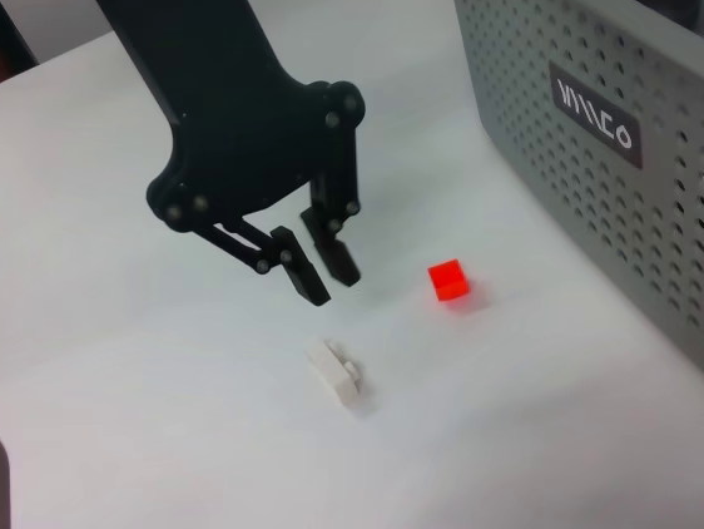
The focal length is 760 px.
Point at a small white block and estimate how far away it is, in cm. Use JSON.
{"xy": [323, 360], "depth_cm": 37.4}
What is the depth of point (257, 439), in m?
0.36
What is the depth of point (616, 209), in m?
0.30
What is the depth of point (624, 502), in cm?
28.9
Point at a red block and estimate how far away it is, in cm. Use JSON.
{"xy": [451, 285], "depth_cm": 36.8}
